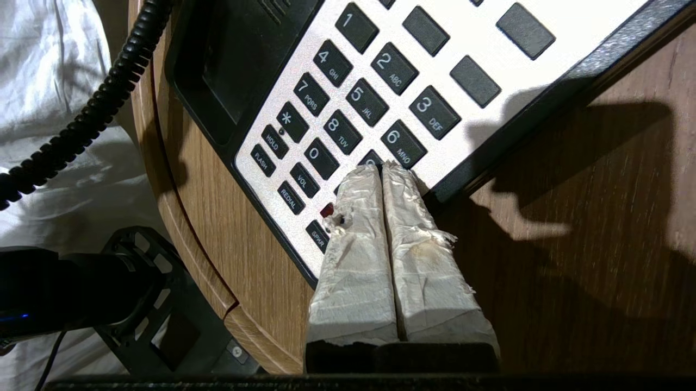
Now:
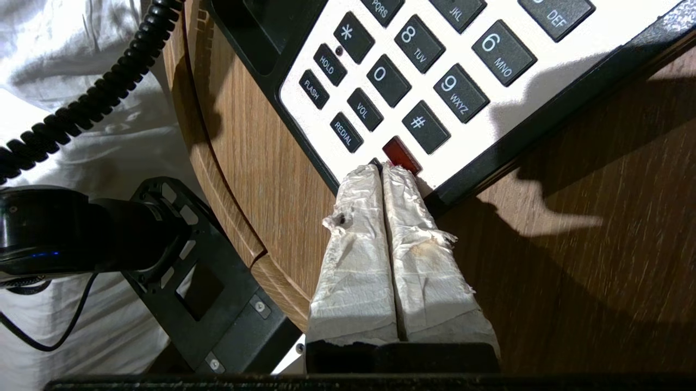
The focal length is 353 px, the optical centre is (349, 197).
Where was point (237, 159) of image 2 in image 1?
[207, 218]
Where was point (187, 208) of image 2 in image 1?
[161, 257]
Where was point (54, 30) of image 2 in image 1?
[25, 97]
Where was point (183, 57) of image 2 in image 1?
[153, 121]
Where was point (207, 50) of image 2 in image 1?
[177, 118]
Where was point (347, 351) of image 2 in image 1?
on the gripper
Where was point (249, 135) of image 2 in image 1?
[218, 195]
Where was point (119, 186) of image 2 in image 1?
[91, 238]
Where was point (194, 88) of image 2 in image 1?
[165, 151]
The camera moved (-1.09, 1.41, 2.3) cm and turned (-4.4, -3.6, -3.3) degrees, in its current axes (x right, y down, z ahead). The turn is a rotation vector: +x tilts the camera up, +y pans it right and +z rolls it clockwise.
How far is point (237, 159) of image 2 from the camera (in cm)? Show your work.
Match in image 1: (207, 218)
Lens distortion: small
Without the rotation = (207, 218) rotated by (4.4, 3.6, 3.3) degrees = (232, 183)
Shift in y = 183 − 159 = 24 px
Pixels from centre = 183 − 197 = -14 px
Depth = (focal length × move down − pixels from centre × move ahead) ÷ shift = (353 × 1.41 − (-14) × 2.3) ÷ 24 = (497.73 − (-32.2)) ÷ 24 = 529.93 ÷ 24 = 22.1 cm
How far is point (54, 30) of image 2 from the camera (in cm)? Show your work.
Match in image 1: (25, 97)
Lens distortion: small
Without the rotation = (25, 97) rotated by (4.4, 3.6, 3.3) degrees = (63, 56)
Shift in y = 56 − 30 = 26 px
Pixels from centre = 56 − 197 = -141 px
Depth = (focal length × move down − pixels from centre × move ahead) ÷ shift = (353 × 1.41 − (-141) × 2.3) ÷ 26 = (497.73 − (-324.3)) ÷ 26 = 822.03 ÷ 26 = 31.6 cm
